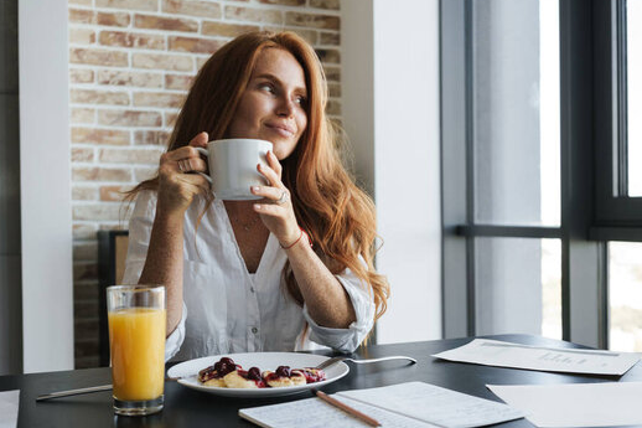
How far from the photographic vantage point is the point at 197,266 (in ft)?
5.13

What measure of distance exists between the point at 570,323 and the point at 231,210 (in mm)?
1212

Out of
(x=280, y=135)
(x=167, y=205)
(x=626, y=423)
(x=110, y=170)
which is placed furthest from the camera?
(x=110, y=170)

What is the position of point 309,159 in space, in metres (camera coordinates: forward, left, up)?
(1.71, 0.03, 0.13)

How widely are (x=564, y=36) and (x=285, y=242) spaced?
1421mm

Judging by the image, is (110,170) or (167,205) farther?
(110,170)

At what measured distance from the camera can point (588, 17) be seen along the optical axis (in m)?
2.30

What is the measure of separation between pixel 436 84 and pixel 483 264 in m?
0.77

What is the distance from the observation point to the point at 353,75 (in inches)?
120

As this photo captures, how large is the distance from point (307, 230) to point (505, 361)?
0.61 m

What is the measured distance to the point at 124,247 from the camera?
94.7 inches

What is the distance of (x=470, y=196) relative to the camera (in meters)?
2.98

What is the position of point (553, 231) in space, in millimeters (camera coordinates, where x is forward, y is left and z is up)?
(2447, -800, -60)

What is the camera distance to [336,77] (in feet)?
10.3

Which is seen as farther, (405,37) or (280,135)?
(405,37)

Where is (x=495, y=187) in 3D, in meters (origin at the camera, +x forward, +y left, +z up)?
(2.84, -0.70, 0.10)

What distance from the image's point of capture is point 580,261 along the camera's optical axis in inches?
91.5

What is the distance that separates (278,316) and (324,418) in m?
0.76

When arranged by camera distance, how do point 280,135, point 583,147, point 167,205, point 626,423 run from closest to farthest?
point 626,423, point 167,205, point 280,135, point 583,147

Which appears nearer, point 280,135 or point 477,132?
point 280,135

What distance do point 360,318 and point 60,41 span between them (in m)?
1.67

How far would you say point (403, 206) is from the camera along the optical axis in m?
2.91

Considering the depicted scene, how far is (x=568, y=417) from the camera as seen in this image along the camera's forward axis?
858 millimetres
